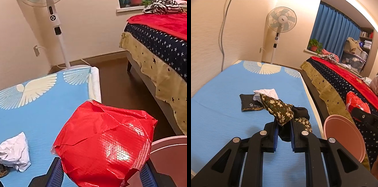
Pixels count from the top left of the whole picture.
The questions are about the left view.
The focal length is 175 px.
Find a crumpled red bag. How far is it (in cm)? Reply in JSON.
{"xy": [104, 148], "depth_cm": 11.6}
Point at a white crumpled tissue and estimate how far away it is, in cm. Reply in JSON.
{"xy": [14, 151], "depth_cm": 30.8}
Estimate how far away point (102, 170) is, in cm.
10.8
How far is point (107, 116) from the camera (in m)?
0.132
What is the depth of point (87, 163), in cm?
11.3
